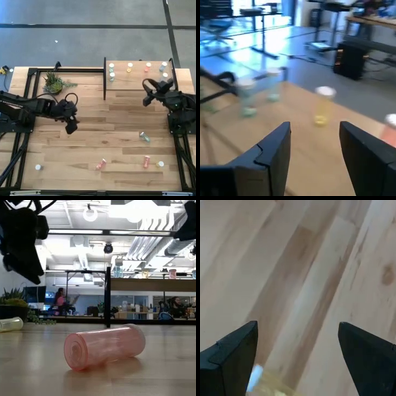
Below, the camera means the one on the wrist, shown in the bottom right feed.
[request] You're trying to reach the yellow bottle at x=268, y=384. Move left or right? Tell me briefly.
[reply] To reach the yellow bottle at x=268, y=384, the hand has to go left.
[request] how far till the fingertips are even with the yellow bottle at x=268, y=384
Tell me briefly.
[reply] The gripper's remaining advance to be level with the yellow bottle at x=268, y=384 is 51 millimetres.
